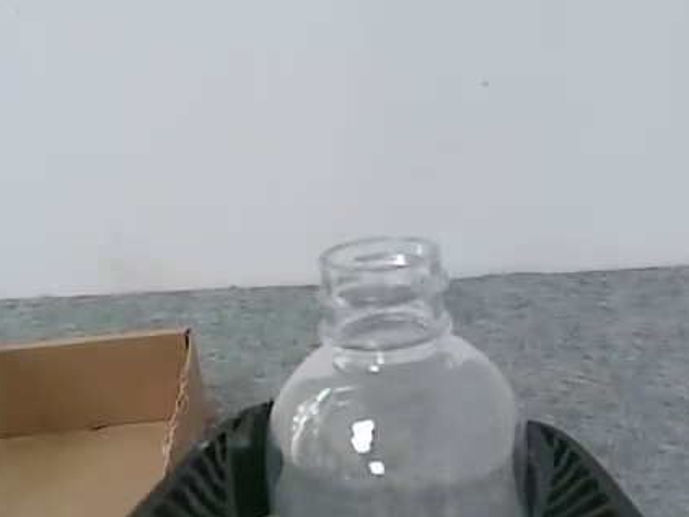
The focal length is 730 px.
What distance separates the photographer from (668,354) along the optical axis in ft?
1.266

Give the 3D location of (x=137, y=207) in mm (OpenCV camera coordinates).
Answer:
(-137, -33, 511)

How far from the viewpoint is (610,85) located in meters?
0.439

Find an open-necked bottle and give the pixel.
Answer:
[385,325]

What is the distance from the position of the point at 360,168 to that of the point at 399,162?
26 mm

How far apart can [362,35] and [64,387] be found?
0.254 m

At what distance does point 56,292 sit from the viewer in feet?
1.801

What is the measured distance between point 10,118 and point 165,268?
0.434 ft

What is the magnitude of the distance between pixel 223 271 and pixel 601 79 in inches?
11.04

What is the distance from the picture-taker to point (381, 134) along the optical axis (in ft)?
1.528

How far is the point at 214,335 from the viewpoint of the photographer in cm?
47.2

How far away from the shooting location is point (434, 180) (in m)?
0.475

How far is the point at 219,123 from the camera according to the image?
477mm

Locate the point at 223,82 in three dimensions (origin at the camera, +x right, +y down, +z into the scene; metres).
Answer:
(-0.073, -0.107, 0.465)

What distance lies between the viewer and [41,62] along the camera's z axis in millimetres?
479
